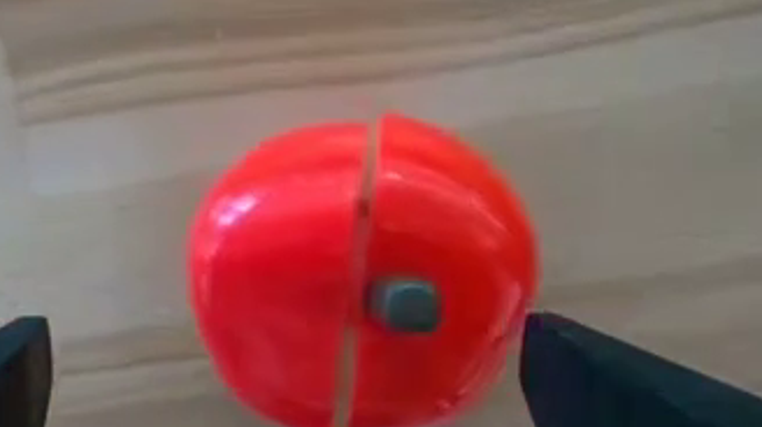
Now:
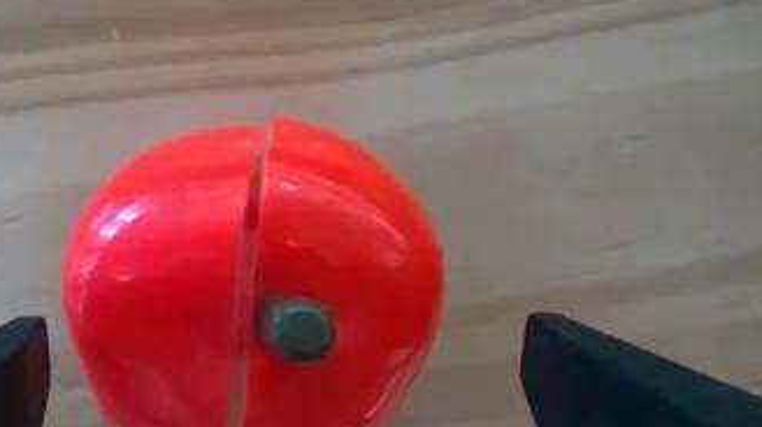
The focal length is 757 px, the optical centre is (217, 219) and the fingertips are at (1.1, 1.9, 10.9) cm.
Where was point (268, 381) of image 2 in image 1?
[376, 352]
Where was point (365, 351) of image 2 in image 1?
[468, 325]
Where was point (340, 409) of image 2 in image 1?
[444, 378]
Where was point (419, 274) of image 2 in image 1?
[516, 257]
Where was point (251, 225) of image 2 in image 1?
[362, 213]
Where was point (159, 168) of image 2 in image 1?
[273, 160]
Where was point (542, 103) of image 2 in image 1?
[633, 95]
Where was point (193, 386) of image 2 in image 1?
[305, 356]
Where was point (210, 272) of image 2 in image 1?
[320, 253]
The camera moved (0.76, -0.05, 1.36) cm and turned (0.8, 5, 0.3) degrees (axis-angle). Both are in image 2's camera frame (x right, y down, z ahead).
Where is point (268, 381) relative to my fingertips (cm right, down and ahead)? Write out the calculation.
Match in image 1: (376, 352)
Lens distortion: small
Without the rotation = (376, 352) rotated by (-0.8, -5, -0.3) degrees = (309, 360)
Parallax in x = 309 - 268 = 41 px
Pixels from centre = 309 - 217 = 92 px
Depth = (focal length * move right - pixels from centre * move ahead) / parallax = (757 * 0.76 - 92 * 1.36) / 41 = (575.32 - 125.12) / 41 = 450.2 / 41 = 11.0 cm
Right of the camera = (x - centre x) * depth / focal length = (268 - 217) * 11.0 / 757 = 0.7 cm
Down from the camera = (y - centre y) * depth / focal length = (381 - 219) * 11.0 / 757 = 2.4 cm
Offset = (right, down, depth) - fingertips = (0.7, 2.4, 11.0) - (1.1, 1.9, 10.9) = (-0.4, 0.5, 0.1) cm
Between the fingers? yes
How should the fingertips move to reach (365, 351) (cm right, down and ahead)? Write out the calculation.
Match in image 1: (468, 325)
Lens distortion: small
Without the rotation = (468, 325) rotated by (-0.8, -5, -0.3) degrees = (398, 332)
Parallax in x = 398 - 365 = 33 px
Pixels from centre = 398 - 217 = 181 px
Depth = (focal length * move right - pixels from centre * move ahead) / parallax = (757 * 0.76 - 181 * 1.36) / 33 = (575.32 - 246.16) / 33 = 329.16 / 33 = 10.0 cm
Right of the camera = (x - centre x) * depth / focal length = (365 - 217) * 10.0 / 757 = 2.0 cm
Down from the camera = (y - centre y) * depth / focal length = (351 - 219) * 10.0 / 757 = 1.7 cm
Offset = (right, down, depth) - fingertips = (2.0, 1.7, 10.0) - (1.1, 1.9, 10.9) = (0.9, -0.2, -0.9) cm
Between the fingers? yes
